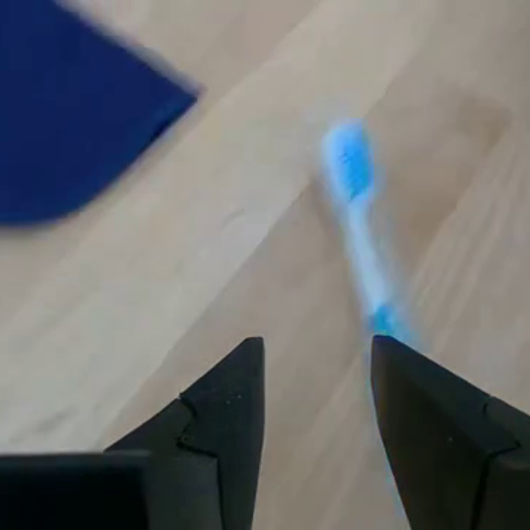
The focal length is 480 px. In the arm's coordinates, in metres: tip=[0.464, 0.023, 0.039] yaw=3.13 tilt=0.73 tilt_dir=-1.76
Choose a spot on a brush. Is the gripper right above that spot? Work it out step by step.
Brush: at (364, 242)
Spot straight below the gripper: (283, 380)
Gap right in the image: about 0.029 m
Gap up in the image: about 0.048 m
Image right, in the arm's axes = (cos(yaw), sin(yaw)) = (cos(3.13), sin(3.13)) = (-1.000, 0.012)
Image up, in the arm's axes = (-sin(yaw), cos(yaw)) = (-0.012, -1.000)
Move = gap right * image right + gap up * image up = 0.029 * (-1.000, 0.012) + 0.048 * (-0.012, -1.000) = (-0.030, -0.048) m
New position = tip + move = (0.464, 0.023) + (-0.030, -0.048) = (0.434, -0.025) m
Length of the move = sqrt((-0.030)^2 + (-0.048)^2) = 0.057 m
Lined up (within 0.02 m)? 0.057 >= 0.02, so no
